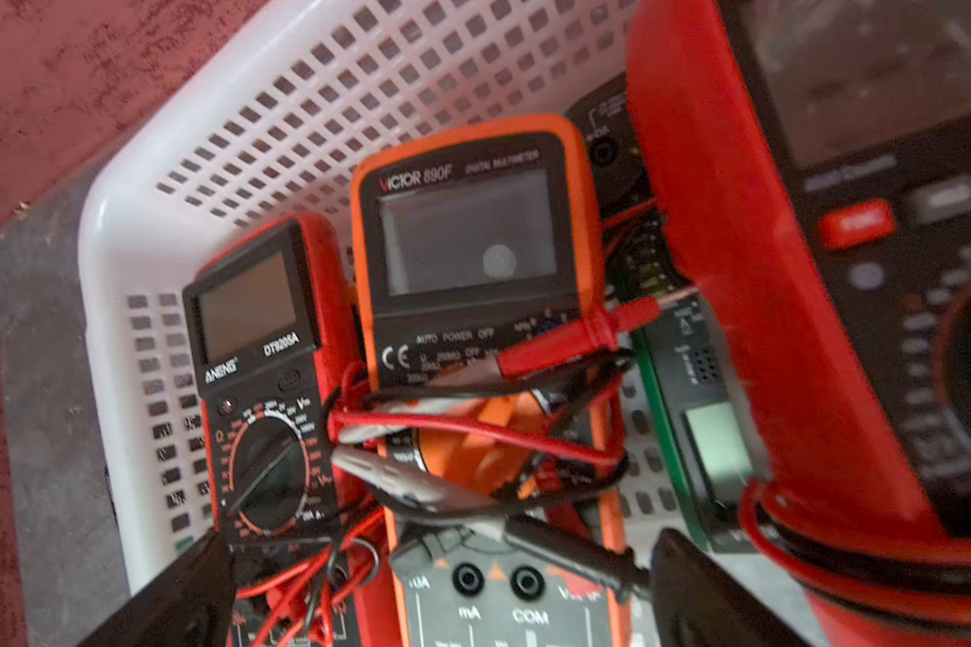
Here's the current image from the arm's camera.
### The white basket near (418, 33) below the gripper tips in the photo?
Nope.

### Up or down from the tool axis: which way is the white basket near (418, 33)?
up

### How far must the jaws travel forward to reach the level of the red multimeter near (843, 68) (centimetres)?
3.5

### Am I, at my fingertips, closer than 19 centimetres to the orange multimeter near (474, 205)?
Yep.

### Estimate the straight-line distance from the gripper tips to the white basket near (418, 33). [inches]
6.4

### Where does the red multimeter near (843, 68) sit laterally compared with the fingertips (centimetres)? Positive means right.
+8.1

